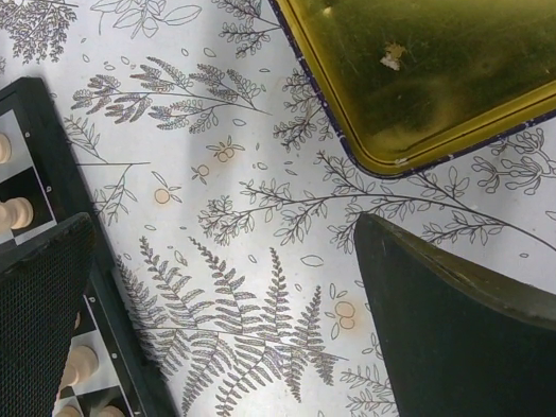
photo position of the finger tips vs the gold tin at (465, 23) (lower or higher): Lower
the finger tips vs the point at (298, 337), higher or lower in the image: Higher
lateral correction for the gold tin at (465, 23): Right
